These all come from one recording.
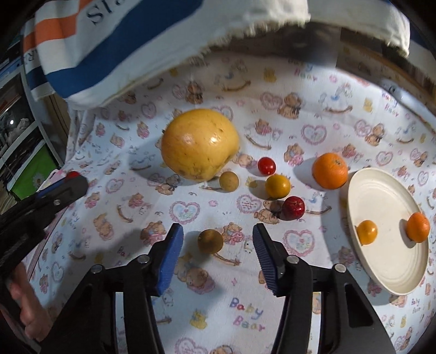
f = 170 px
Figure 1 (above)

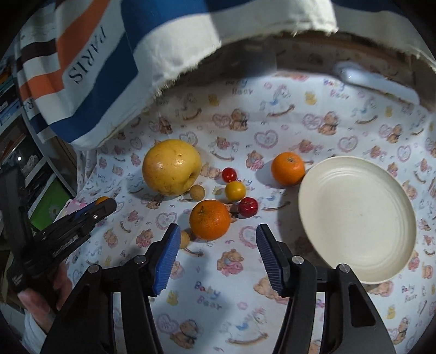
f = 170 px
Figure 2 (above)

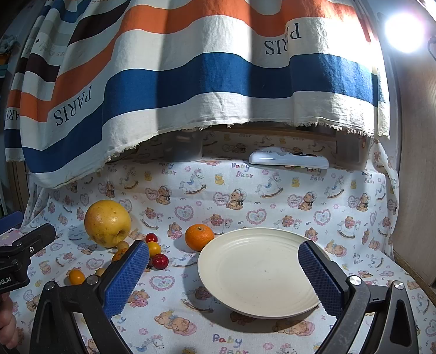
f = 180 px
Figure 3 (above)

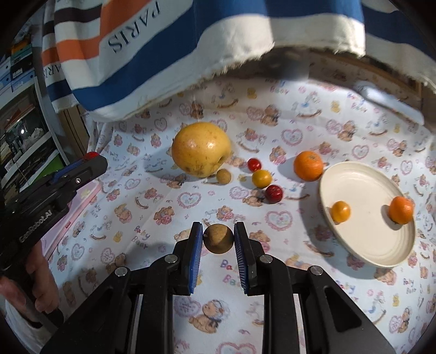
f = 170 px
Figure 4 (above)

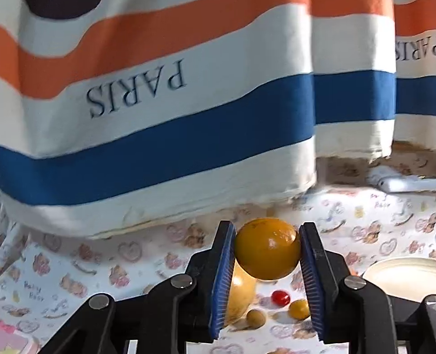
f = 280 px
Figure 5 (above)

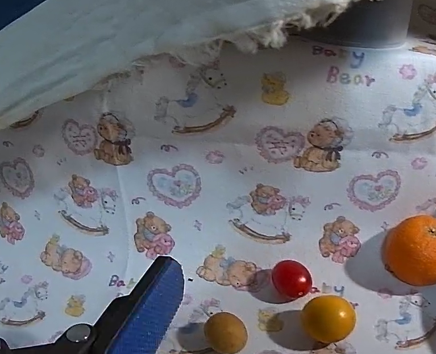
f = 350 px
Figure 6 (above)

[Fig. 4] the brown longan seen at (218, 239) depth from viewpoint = 116 millimetres
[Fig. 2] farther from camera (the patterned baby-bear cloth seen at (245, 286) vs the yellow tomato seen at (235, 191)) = the yellow tomato
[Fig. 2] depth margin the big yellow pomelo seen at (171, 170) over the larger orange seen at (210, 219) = 34 millimetres
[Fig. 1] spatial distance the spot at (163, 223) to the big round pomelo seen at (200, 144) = 96 millimetres
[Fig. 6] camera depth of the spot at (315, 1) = 72 millimetres
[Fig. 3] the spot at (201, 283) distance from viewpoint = 213 millimetres
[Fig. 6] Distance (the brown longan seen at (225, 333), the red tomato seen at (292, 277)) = 56 millimetres
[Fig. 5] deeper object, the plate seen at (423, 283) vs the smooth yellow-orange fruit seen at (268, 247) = the plate
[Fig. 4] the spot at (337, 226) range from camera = 168 millimetres
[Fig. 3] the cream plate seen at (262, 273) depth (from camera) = 224 millimetres
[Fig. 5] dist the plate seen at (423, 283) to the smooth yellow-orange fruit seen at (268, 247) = 387 millimetres
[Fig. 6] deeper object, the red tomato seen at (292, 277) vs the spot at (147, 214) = the spot at (147, 214)
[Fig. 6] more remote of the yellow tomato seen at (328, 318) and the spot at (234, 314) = the spot at (234, 314)
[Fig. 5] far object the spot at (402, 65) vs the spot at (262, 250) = the spot at (402, 65)
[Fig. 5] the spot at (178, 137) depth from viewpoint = 296 millimetres
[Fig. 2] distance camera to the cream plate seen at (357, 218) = 156 millimetres
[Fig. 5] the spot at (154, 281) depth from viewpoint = 368 millimetres
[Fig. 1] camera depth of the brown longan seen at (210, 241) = 141 millimetres
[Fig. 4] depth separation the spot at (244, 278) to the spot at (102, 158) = 58 millimetres
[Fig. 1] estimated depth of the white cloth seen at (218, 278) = 135 millimetres
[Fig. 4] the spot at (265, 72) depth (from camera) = 217 millimetres
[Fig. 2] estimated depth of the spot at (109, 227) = 253 millimetres
